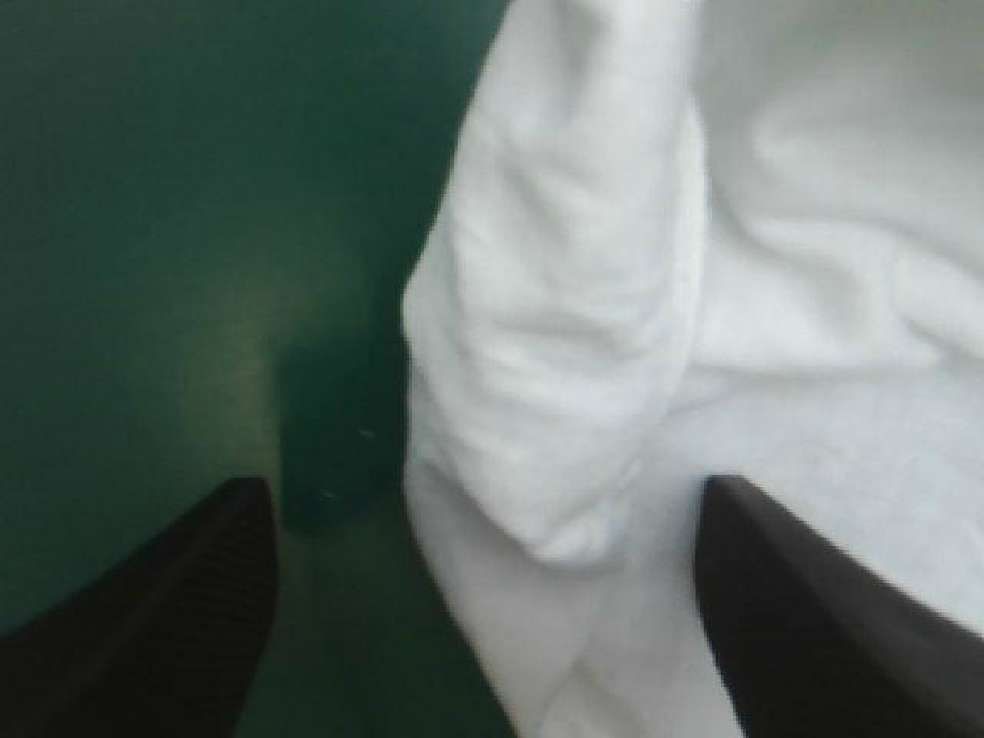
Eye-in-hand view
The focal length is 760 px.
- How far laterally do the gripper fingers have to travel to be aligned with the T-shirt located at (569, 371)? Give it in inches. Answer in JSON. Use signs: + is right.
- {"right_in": 0.3}
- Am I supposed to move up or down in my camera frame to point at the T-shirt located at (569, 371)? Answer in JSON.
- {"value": "up"}
